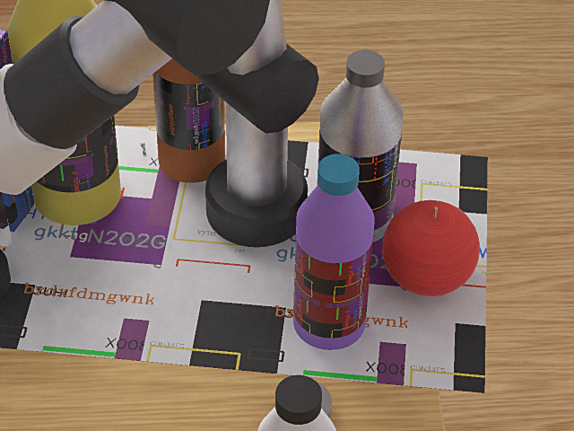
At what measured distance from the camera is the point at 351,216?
1064 mm

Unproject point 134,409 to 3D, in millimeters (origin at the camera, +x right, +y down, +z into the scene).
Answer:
(-116, 148, 1116)

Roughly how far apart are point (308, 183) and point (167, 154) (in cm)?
12.7

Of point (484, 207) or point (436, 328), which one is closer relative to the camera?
point (436, 328)

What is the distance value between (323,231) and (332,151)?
120 millimetres

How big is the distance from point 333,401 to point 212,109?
0.901 ft

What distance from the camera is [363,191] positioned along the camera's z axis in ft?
3.901

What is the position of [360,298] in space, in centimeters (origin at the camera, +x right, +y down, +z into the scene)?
(5.6, 6.4, 112.6)

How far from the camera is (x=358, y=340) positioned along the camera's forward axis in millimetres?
1165

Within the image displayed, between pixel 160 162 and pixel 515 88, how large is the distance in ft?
4.884

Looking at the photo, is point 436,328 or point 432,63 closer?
point 436,328

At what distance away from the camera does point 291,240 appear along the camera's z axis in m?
1.239

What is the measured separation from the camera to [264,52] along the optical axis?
1.095 m

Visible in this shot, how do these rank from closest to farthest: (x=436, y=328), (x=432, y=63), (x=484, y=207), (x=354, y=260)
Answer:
(x=354, y=260), (x=436, y=328), (x=484, y=207), (x=432, y=63)

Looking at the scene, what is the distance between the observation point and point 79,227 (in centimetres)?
124.4

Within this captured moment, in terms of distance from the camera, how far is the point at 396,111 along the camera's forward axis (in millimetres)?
1159

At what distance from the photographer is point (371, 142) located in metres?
1.149

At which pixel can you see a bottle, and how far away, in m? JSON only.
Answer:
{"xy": [366, 132], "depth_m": 1.146}
